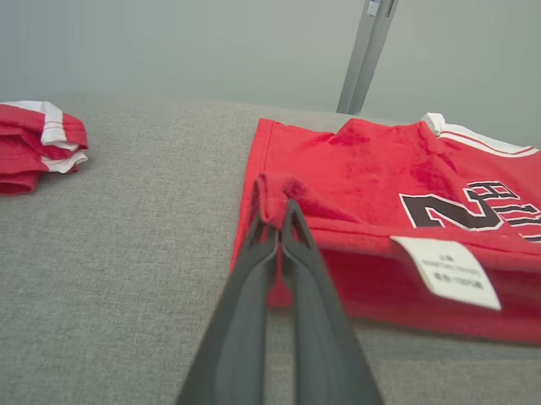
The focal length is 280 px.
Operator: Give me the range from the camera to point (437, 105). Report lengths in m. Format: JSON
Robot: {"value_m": 0.656}
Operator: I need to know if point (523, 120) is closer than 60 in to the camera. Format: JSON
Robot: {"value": true}
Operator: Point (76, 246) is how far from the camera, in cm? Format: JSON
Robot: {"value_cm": 18.1}
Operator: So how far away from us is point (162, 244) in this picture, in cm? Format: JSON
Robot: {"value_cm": 18.9}
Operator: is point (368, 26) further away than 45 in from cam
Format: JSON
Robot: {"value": false}
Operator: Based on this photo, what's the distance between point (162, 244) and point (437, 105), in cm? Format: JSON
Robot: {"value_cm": 72.0}
